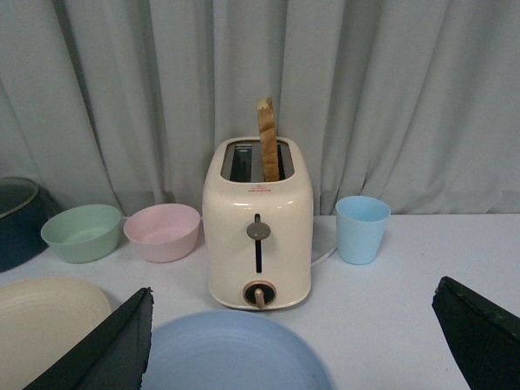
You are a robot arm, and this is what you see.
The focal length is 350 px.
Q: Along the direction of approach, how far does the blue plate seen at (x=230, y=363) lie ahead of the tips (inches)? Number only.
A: 6.2
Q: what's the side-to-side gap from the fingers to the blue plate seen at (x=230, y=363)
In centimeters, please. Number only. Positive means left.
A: +3.0
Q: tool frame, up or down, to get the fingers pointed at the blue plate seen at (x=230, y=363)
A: down
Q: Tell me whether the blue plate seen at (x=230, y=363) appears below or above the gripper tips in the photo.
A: below
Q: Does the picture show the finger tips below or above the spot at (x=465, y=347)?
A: above
